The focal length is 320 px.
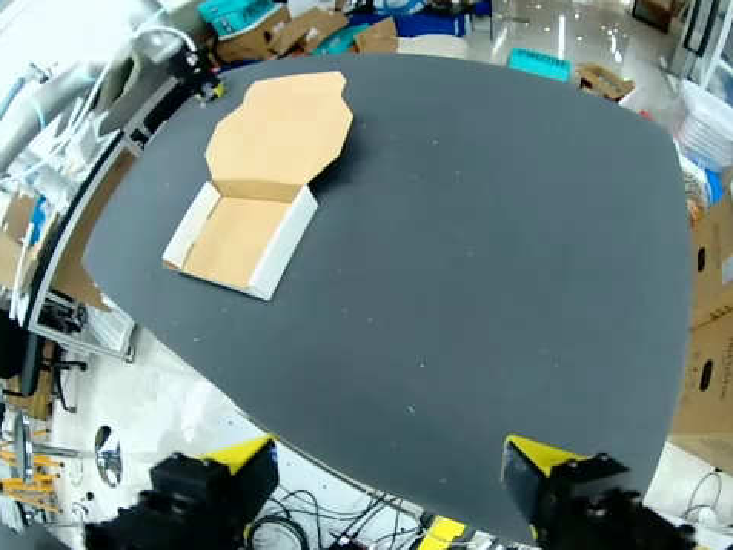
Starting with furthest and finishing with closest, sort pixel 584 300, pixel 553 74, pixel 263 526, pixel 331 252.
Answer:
pixel 553 74 → pixel 263 526 → pixel 331 252 → pixel 584 300

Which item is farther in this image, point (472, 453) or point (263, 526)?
point (263, 526)

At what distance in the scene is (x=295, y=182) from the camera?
0.391m

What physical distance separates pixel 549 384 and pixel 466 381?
84 millimetres

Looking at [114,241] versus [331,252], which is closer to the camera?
[331,252]

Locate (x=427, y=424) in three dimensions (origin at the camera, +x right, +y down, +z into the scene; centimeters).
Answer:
(5.7, 13.9, 27.5)

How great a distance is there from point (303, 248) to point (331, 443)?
23.0 cm

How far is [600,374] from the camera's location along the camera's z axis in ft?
0.817

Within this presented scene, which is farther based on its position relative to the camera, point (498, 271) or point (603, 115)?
point (603, 115)

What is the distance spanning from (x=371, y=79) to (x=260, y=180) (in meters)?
0.318

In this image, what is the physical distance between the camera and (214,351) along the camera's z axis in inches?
14.55

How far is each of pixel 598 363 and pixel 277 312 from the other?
0.358m

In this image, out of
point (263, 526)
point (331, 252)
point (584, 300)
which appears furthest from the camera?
point (263, 526)

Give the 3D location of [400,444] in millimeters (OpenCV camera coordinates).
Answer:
(31, 159, 273)

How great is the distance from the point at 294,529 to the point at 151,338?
3.953ft

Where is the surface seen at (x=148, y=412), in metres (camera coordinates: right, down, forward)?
(-1.126, 0.644, 1.251)

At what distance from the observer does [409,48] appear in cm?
121.8

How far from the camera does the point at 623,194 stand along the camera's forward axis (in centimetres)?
32.4

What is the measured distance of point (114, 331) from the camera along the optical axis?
1367 mm

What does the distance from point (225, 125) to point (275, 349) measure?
0.378 metres

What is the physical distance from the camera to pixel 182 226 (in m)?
0.427

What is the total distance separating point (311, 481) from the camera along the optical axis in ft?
2.796

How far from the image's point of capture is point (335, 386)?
1.026 feet
